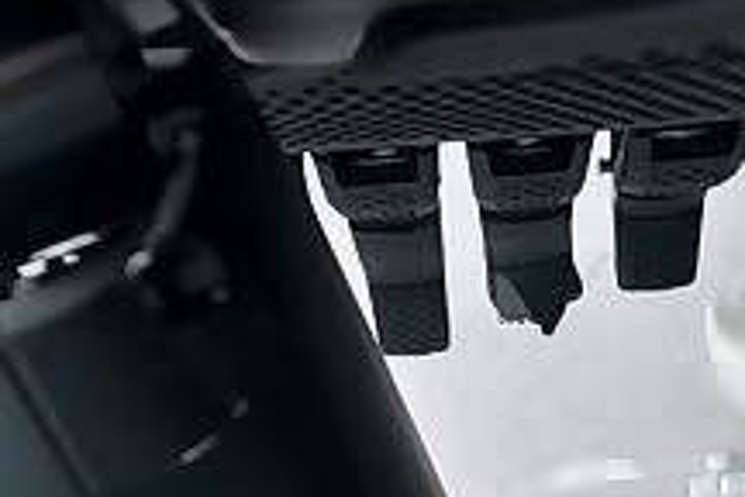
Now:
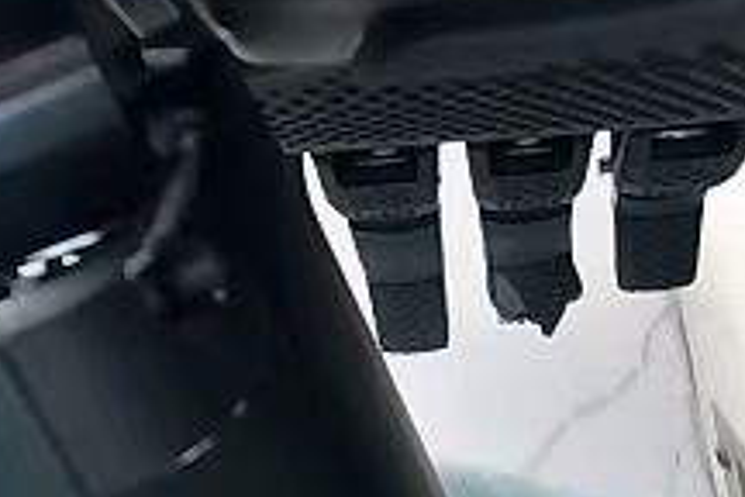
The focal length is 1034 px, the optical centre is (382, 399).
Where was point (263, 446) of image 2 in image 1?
on the gripper
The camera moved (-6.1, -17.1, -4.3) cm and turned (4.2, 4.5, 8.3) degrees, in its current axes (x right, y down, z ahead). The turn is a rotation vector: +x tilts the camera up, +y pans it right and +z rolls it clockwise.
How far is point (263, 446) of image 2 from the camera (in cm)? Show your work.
Same point in image 1: it moves with the camera, so can't triangulate
Depth ≈ 6.1 cm
